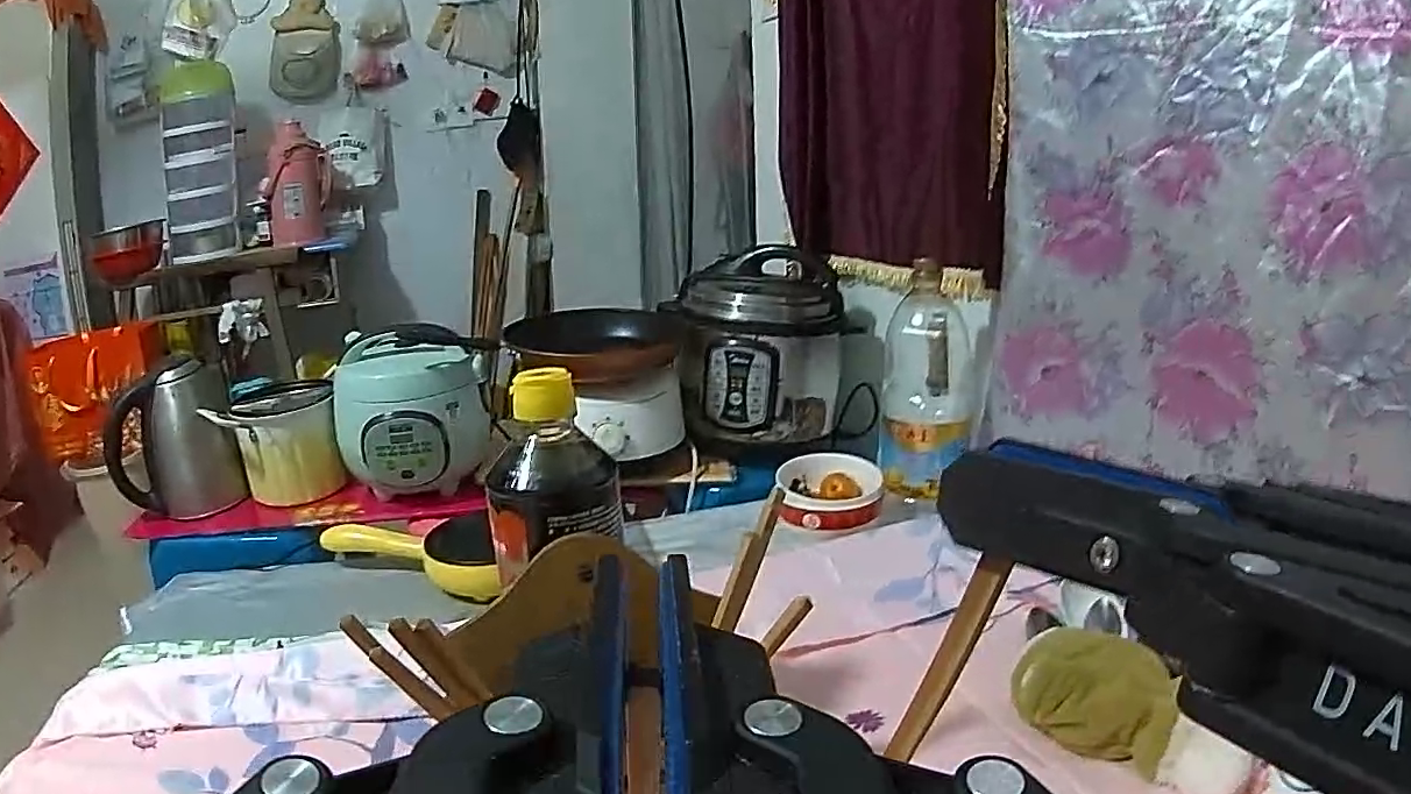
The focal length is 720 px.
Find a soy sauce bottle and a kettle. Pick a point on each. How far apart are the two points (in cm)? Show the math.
Soy sauce bottle: at (552, 484), depth ~ 37.2 cm
Kettle: at (196, 474), depth ~ 87.6 cm
Gap across the image ~ 59.4 cm
Depth gap = 87.6 - 37.2 = 50.4 cm
Total distance = sqrt(gap across the image**2 + depth gap**2) = sqrt(59.4**2 + 50.4**2) = 77.9 cm
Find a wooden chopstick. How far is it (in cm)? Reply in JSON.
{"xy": [377, 652], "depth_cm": 24.1}
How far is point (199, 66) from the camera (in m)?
1.671
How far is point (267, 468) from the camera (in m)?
0.902
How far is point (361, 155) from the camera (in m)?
2.096
